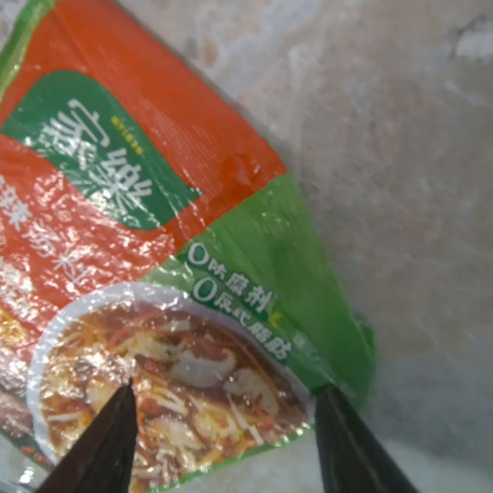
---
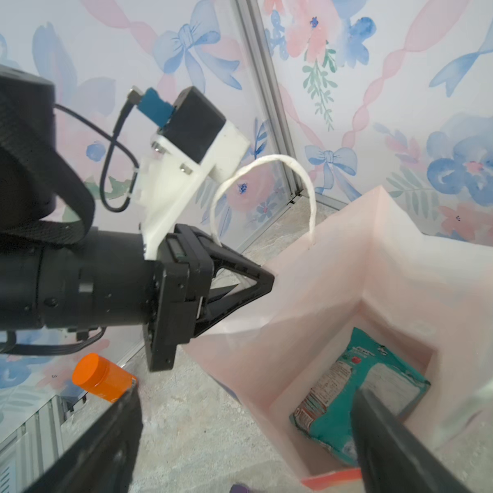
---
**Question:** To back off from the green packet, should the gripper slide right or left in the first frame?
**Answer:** right

